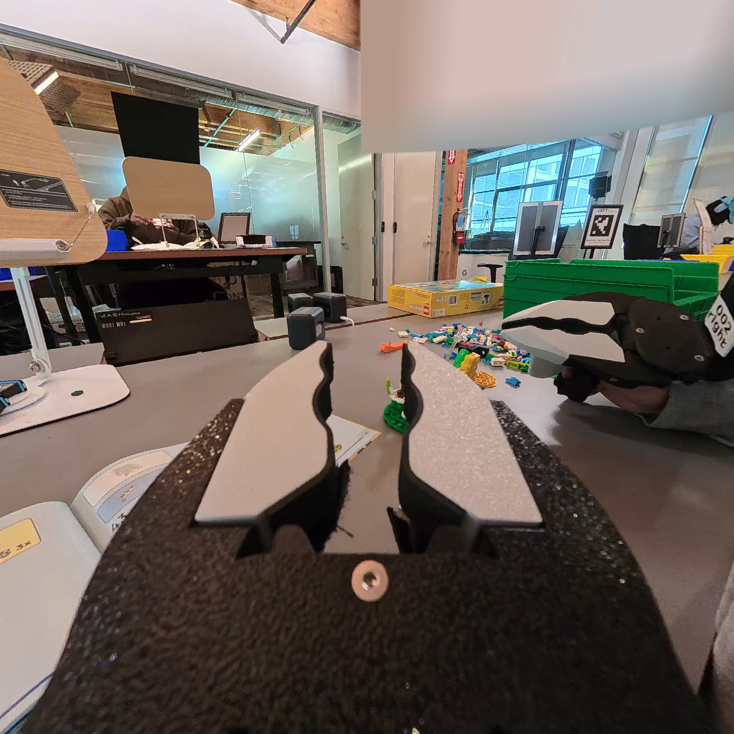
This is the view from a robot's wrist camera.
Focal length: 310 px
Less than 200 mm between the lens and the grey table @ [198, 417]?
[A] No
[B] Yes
A
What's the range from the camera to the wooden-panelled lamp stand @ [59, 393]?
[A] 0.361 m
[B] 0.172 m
A
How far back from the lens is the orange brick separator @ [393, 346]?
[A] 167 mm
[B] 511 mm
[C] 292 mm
B
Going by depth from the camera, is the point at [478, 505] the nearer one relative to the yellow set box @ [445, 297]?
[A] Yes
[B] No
A
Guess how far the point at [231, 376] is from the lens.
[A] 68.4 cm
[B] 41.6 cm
B
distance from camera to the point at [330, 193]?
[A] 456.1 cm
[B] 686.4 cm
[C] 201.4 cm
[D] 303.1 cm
A
